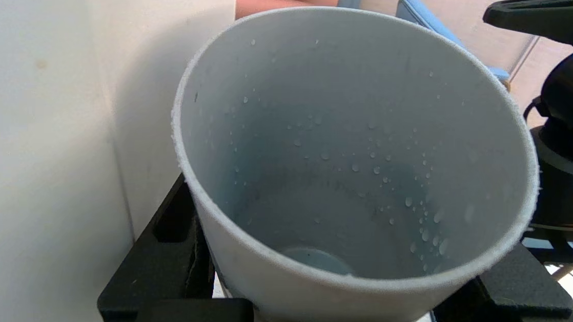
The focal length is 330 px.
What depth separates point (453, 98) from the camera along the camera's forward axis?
3.84 inches

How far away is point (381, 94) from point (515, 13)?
193mm

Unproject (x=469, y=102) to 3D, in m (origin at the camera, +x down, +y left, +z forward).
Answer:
(-0.017, -0.051, 0.093)

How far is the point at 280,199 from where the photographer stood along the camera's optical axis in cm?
15.3

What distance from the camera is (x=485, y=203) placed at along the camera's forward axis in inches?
3.22

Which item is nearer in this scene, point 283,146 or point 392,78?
point 392,78

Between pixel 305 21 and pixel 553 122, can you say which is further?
pixel 553 122

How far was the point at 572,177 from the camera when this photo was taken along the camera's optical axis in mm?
303

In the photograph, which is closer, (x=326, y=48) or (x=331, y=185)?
(x=326, y=48)

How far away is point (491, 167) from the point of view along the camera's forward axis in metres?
0.083

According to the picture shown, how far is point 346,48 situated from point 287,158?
0.052 meters

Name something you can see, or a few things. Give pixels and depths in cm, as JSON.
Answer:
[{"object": "cup", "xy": [353, 172], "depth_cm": 13.8}]

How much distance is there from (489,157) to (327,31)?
0.059m

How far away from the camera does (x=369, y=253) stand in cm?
14.5

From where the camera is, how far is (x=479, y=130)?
0.293ft

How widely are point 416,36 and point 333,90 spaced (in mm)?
31

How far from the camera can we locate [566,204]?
323 mm

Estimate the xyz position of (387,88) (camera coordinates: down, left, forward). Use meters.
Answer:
(-0.024, -0.034, 0.112)
